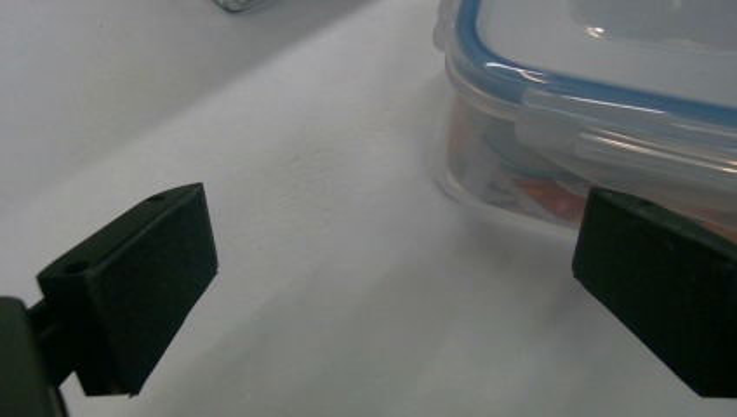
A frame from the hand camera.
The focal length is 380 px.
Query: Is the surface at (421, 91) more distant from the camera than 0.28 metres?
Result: no
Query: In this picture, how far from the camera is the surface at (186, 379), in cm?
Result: 11.1 centimetres
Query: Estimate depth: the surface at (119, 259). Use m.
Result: 0.060 metres
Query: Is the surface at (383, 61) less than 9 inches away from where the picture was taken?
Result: yes
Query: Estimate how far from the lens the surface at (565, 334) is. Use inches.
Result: 4.7 inches
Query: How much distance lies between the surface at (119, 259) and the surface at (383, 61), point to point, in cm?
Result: 14.9 centimetres
